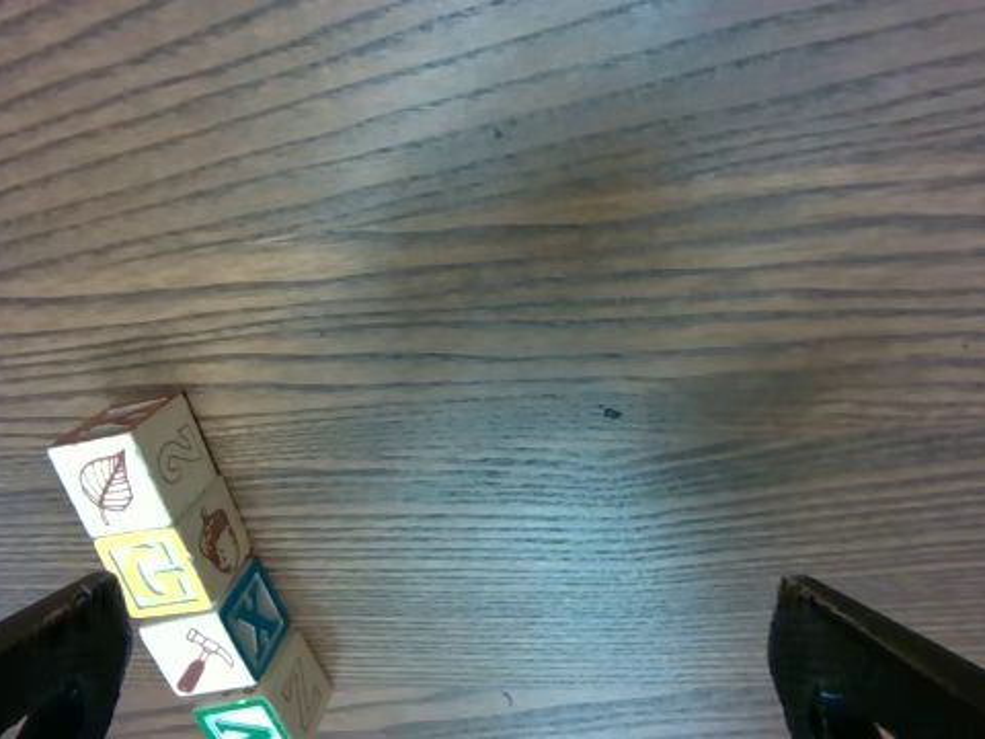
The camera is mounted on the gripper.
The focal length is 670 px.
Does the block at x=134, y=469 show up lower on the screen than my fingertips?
No.
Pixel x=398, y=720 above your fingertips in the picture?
No.
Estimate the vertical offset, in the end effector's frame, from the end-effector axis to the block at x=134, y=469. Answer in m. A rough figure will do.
Down 0.03m.
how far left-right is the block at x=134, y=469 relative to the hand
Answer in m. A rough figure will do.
Left 0.09m.
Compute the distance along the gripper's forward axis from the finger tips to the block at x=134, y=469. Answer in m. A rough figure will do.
0.08m.
